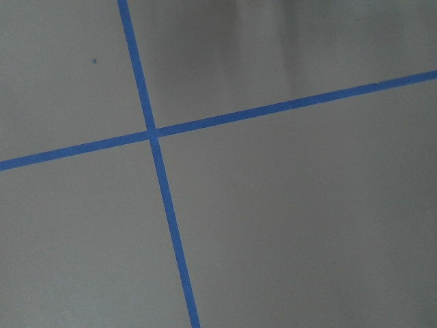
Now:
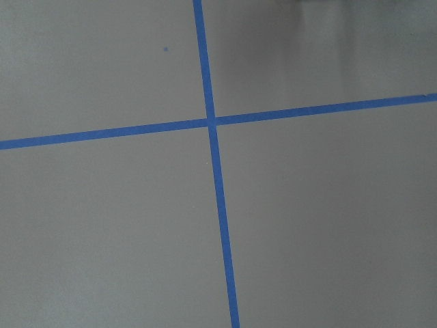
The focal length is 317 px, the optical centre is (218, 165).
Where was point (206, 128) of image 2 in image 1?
[147, 141]
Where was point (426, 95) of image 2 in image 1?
[378, 83]
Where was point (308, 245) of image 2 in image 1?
[268, 252]
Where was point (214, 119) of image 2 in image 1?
[155, 131]
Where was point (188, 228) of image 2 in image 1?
[139, 248]
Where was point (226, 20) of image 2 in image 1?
[156, 22]
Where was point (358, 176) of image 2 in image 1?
[314, 176]
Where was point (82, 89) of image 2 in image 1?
[8, 112]
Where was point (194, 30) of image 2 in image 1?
[122, 37]
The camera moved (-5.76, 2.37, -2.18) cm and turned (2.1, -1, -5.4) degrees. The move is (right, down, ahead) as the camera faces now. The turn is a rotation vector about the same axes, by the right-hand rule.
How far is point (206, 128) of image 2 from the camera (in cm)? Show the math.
Match in image 1: (147, 141)
Lens distortion: small
Without the rotation = (147, 141) rotated by (-2.1, 1, 5.4) degrees = (155, 146)
Shift in x = 155 − 206 = -51 px
Pixels from centre = 155 − 218 = -63 px
Depth = (focal length × move right − pixels from centre × move ahead) ÷ shift = (317 × (-5.76) − (-63) × (-2.18)) ÷ (-51) = (-1825.92 − 137.34) ÷ (-51) = -1963.26 ÷ (-51) = 38.5 cm
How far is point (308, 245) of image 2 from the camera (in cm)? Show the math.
Match in image 1: (268, 252)
Lens distortion: small
Without the rotation = (268, 252) rotated by (-2.1, 1, 5.4) degrees = (265, 270)
Shift in x = 265 − 308 = -43 px
Pixels from centre = 265 − 218 = 47 px
Depth = (focal length × move right − pixels from centre × move ahead) ÷ shift = (317 × (-5.76) − 47 × (-2.18)) ÷ (-43) = (-1825.92 − (-102.46)) ÷ (-43) = -1723.46 ÷ (-43) = 40.1 cm
